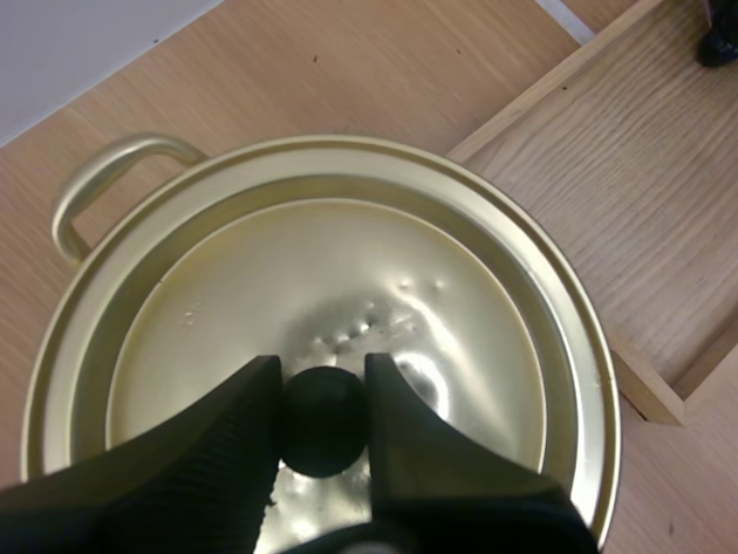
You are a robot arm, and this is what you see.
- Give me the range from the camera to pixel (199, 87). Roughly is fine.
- That's 9 inches.
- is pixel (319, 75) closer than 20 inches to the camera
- Yes.
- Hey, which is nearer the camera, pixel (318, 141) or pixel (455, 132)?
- That's pixel (318, 141).
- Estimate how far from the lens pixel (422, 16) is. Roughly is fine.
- 10 inches.
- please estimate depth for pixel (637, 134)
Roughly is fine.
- The camera is 9 inches from pixel (637, 134).
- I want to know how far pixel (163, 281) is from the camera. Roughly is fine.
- The camera is 6 inches from pixel (163, 281).
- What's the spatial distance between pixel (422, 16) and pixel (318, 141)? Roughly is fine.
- Approximately 6 inches.
